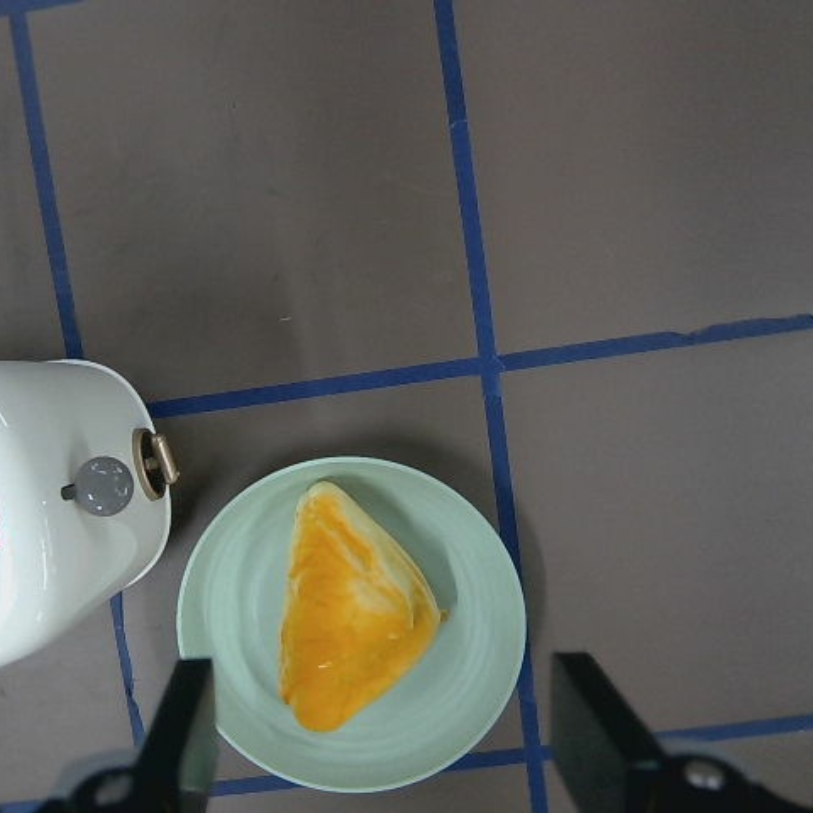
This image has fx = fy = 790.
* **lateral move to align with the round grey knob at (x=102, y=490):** 10.2cm to the left
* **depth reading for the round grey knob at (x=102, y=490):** 32.1cm
